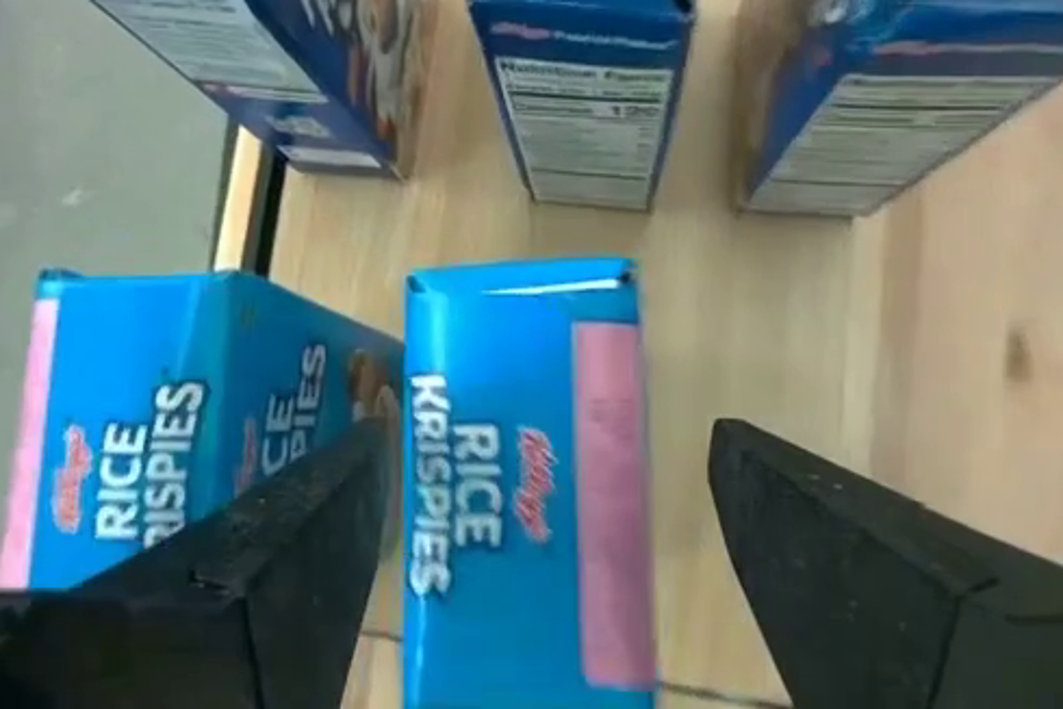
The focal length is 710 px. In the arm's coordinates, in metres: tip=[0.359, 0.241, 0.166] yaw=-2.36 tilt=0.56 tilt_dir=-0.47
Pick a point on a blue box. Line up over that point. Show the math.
Blue box: pixel (515, 469)
Where the gripper would land: (552, 447)
Gap right in the image ≈ -0.005 m
Gap up in the image ≈ -0.004 m
Image right, in the arm's axes = (cos(yaw), sin(yaw)) = (cos(-2.36), sin(-2.36)) = (-0.710, -0.704)
Image up, in the arm's axes = (-sin(yaw), cos(yaw)) = (0.704, -0.710)
Move = gap right × image right + gap up × image up = -0.005 × (-0.710, -0.704) + (-0.004) × (0.704, -0.710) = (0.001, 0.006) m
Goal = tip + move = (0.359, 0.241) + (0.001, 0.006) = (0.360, 0.247) m
Length of the move = √(0.001² + 0.006²) = 0.006 m
Lined up to begin with (within 0.02 m)? 0.006 < 0.02, so yes
